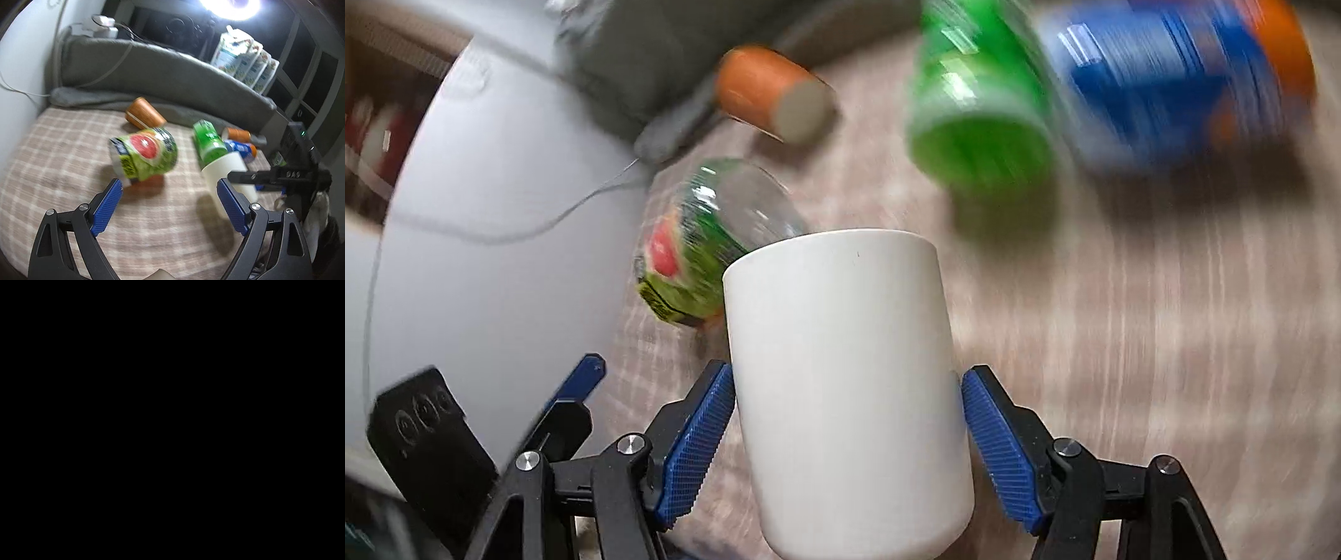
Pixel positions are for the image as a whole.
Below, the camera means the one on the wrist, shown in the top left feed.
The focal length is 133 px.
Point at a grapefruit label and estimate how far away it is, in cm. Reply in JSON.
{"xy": [147, 155], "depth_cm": 18.2}
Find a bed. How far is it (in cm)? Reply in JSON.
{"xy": [64, 150], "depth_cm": 20.0}
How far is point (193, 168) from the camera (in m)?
0.29
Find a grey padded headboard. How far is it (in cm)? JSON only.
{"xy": [151, 71], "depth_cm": 32.6}
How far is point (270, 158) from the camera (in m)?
0.67
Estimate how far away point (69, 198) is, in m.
0.15
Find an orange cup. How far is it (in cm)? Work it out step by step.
Position in the image: (144, 115)
Endpoints: (135, 126), (154, 107)
Size in the image = √((154 − 135)² + (126 − 107)²) = 27 px
Physical size ≈ 6.2 cm
Depth = focal length × physical size / size in the image = 133 × 6.2 / 27 = 30.5 cm
